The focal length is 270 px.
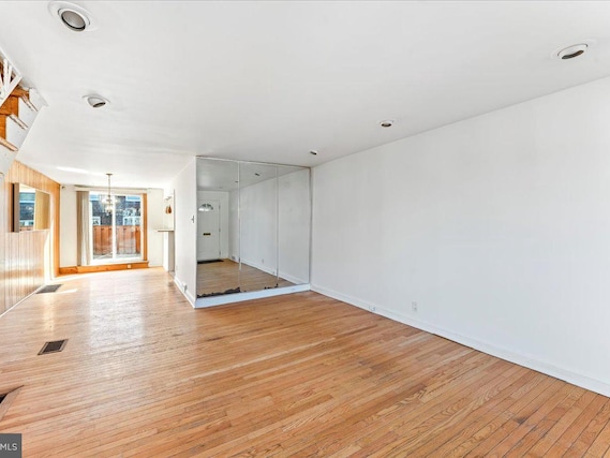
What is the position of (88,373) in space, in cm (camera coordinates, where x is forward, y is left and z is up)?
(246, 206, -137)

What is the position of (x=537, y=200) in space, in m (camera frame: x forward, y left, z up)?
(2.71, -2.20, 0.27)

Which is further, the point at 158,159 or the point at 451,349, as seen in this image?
the point at 158,159

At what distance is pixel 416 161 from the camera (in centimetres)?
368

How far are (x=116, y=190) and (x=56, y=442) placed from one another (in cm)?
776

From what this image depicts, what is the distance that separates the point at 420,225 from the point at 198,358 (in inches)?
122

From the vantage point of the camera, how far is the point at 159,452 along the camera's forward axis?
5.40ft

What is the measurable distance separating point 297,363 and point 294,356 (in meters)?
0.14

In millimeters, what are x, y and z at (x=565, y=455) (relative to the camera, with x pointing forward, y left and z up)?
(1785, -1613, -1409)

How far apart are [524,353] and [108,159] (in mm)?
6268

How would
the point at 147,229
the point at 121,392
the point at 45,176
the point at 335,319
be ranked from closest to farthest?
the point at 121,392, the point at 335,319, the point at 45,176, the point at 147,229

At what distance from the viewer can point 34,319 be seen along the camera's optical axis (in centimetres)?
379

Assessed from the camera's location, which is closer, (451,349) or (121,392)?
(121,392)

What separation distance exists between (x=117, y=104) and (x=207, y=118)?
0.82 m

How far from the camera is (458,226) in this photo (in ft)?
10.7

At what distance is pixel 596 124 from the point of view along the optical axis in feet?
7.92

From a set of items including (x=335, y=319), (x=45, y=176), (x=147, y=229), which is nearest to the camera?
(x=335, y=319)

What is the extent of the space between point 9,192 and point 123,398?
441cm

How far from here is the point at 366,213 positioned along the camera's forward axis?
441 cm

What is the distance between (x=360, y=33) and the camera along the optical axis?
168 centimetres

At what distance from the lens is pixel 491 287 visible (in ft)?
9.84

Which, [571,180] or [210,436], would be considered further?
[571,180]

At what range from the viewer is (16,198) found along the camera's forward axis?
4302 mm
